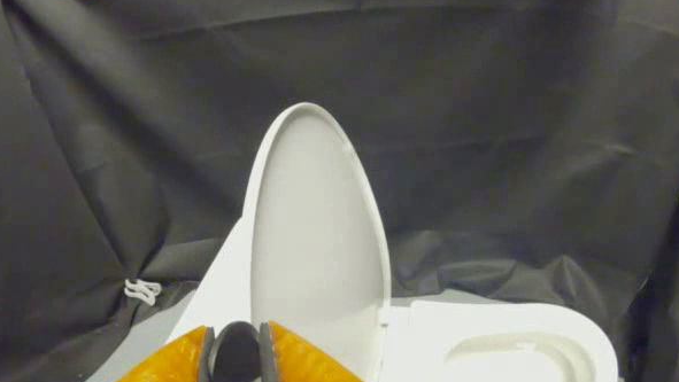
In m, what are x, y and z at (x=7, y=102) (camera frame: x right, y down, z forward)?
(-0.887, -0.288, 0.681)

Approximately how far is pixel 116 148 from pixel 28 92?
1.177 feet

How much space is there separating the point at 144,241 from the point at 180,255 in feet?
0.474

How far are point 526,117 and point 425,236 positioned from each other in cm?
55.1

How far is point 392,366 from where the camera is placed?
0.476 m

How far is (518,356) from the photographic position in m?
0.503

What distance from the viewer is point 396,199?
1089 mm

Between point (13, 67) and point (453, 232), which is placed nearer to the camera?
point (13, 67)

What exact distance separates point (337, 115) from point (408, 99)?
0.618 feet

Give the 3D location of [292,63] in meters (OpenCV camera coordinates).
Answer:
(-0.100, -0.350, 0.837)

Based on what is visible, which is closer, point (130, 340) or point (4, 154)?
point (4, 154)

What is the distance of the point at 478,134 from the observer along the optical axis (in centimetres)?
93.3

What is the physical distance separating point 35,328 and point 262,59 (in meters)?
1.128

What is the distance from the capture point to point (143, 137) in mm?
968

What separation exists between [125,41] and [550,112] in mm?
1163

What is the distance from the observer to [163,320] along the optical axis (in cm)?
106.1

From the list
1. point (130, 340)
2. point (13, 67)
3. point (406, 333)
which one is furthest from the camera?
point (130, 340)

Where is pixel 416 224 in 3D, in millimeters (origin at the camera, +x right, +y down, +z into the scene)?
(245, 118, 1144)

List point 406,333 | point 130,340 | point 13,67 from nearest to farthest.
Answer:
point 406,333 → point 13,67 → point 130,340

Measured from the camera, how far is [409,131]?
0.943 meters

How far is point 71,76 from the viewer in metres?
0.826

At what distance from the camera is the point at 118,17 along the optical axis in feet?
2.408
